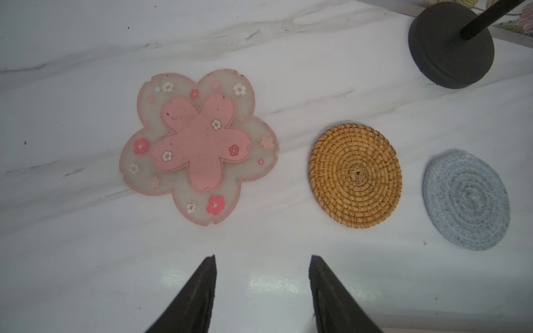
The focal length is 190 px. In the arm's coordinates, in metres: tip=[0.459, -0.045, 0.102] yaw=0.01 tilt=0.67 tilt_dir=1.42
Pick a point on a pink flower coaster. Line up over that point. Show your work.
Pink flower coaster: pixel (202, 147)
Where the gripper would land: (250, 237)
Error right in the image ≈ -0.049 m
Error up in the image ≈ 0.083 m
Image right, in the arm's axes = (cos(yaw), sin(yaw)) = (cos(0.01), sin(0.01)) = (1.000, 0.010)
Image up, in the arm's axes = (-sin(yaw), cos(yaw)) = (-0.010, 1.000)
Move = error right · image right + error up · image up = -0.049 · (1.000, 0.010) + 0.083 · (-0.010, 1.000) = (-0.050, 0.083) m
Goal = tip + move = (0.459, -0.045) + (-0.050, 0.083) = (0.409, 0.038) m
Distance to move = √((-0.050)² + 0.083²) = 0.097 m
Lined up already (within 0.02 m)? 0.097 ≥ 0.02, so no
